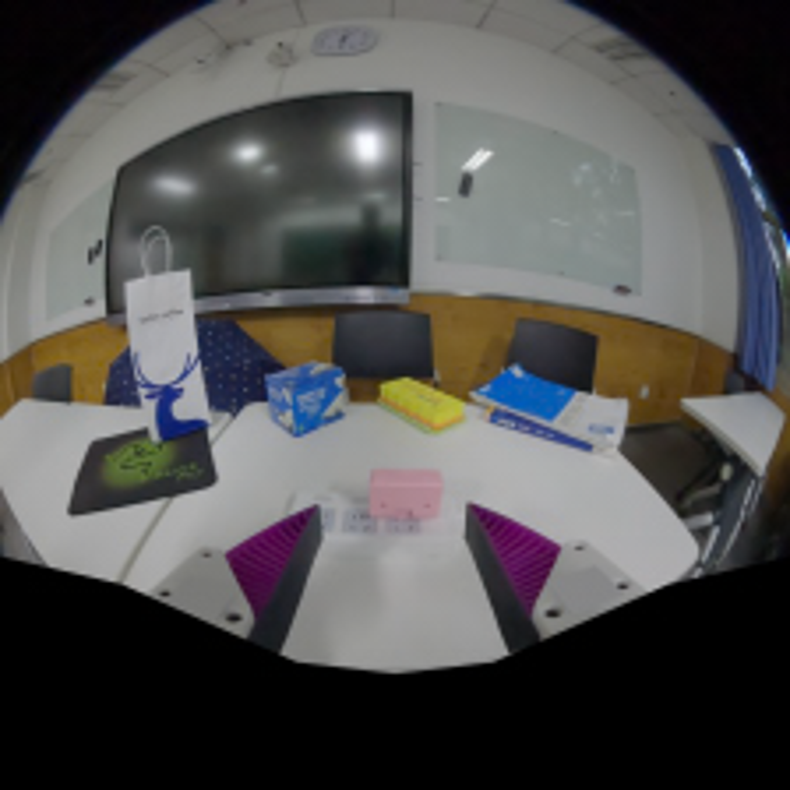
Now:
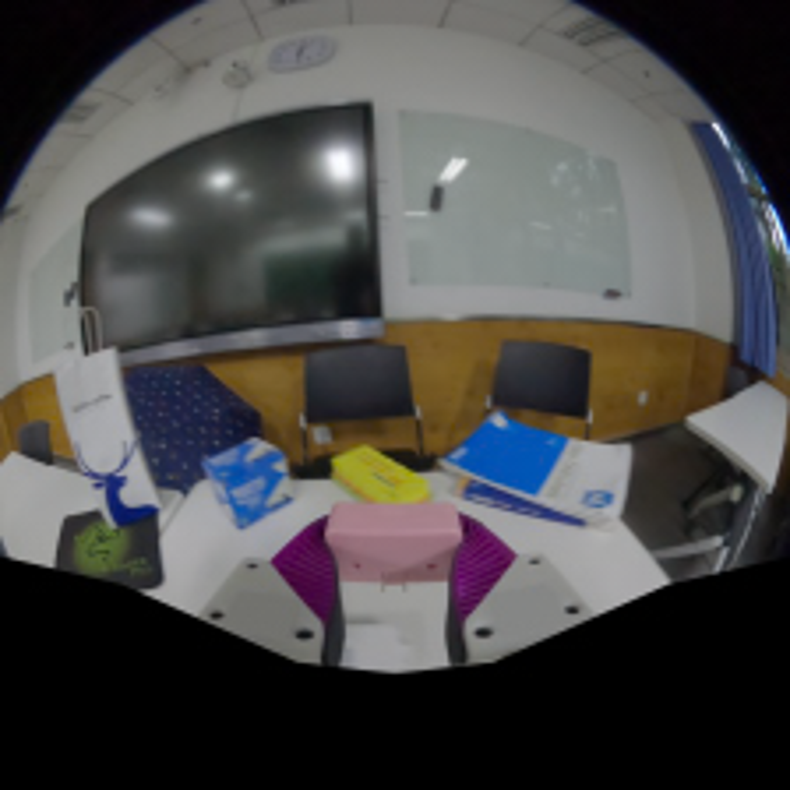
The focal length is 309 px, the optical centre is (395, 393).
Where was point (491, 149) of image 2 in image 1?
[519, 145]
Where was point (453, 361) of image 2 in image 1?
[470, 335]
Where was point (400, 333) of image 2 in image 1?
[423, 303]
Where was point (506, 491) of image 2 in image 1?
[525, 417]
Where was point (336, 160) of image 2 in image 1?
[372, 142]
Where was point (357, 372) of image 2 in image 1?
[384, 334]
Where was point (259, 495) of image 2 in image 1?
[319, 404]
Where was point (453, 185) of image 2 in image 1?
[477, 173]
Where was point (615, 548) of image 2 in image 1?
[617, 470]
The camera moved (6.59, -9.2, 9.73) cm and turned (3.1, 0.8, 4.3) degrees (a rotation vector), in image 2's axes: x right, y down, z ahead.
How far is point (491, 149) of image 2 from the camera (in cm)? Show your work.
Same point in image 1: (519, 145)
Lens distortion: too large to triangulate
Depth by eye ≈ 112.5 cm
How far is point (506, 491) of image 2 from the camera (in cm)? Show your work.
Same point in image 1: (525, 417)
Lens distortion: too large to triangulate
Depth by eye ≈ 43.0 cm
